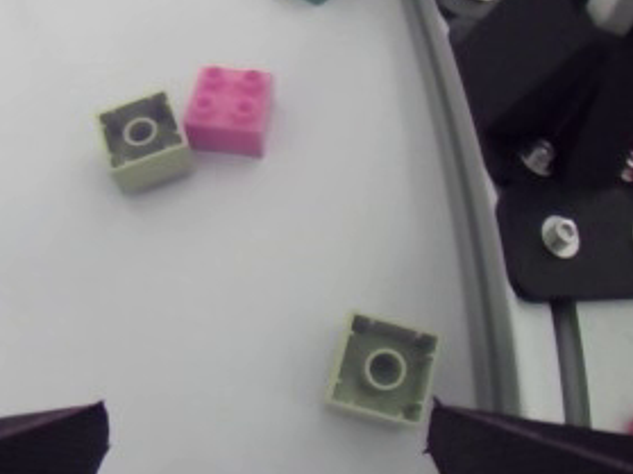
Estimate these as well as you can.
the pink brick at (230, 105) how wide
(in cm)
3.2
